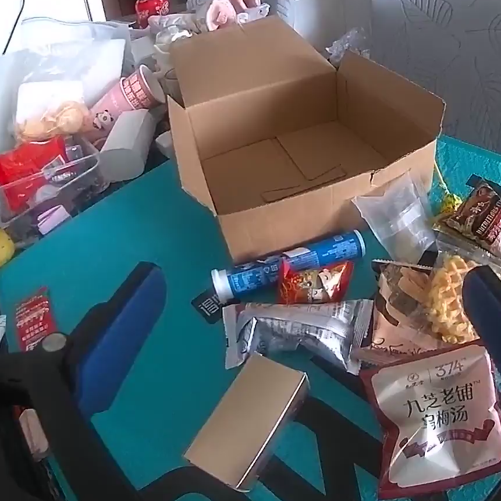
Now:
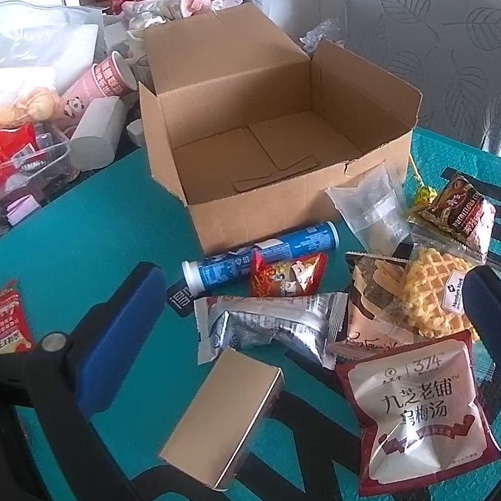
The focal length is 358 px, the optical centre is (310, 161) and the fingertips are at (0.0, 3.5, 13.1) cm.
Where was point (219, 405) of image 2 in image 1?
[245, 408]
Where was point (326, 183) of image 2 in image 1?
[352, 192]
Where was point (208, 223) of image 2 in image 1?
[237, 232]
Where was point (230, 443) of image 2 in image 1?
[253, 445]
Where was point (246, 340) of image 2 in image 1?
[273, 345]
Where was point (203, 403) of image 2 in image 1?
[229, 406]
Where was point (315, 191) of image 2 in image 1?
[342, 201]
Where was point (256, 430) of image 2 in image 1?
[279, 433]
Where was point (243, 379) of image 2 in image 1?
[268, 383]
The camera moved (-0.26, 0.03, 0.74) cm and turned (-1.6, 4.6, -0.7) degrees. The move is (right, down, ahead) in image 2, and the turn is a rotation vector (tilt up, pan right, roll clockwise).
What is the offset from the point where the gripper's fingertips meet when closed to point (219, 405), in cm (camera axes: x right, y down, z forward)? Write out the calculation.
Match in image 1: (245, 408)
Lens distortion: too large to triangulate
Estimated depth ≈ 19.0 cm
Right of the camera ≈ -6.0 cm
Down from the camera ≈ 16.1 cm
Offset = (right, down, depth) - fingertips = (-6.0, 16.1, 19.0) - (0.0, 3.5, 13.1) = (-6.0, 12.6, 5.9) cm
Between the fingers? no
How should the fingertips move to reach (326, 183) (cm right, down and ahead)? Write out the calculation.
Match in image 1: (352, 192)
Lens distortion: small
Without the rotation = (352, 192) rotated by (1.6, -4.6, 0.7) degrees = (323, 182)
Shift in x = 323 - 326 = -3 px, too small to triangulate
Estimated depth ≈ 32.3 cm
Right of the camera = (x - centre x) · depth / focal length = (326 - 310) · 32.3 / 358 = 1.4 cm
Down from the camera = (y - centre y) · depth / focal length = (183 - 161) · 32.3 / 358 = 2.0 cm
Offset = (right, down, depth) - fingertips = (1.4, 2.0, 32.3) - (0.0, 3.5, 13.1) = (1.4, -1.5, 19.2) cm
Between the fingers? no
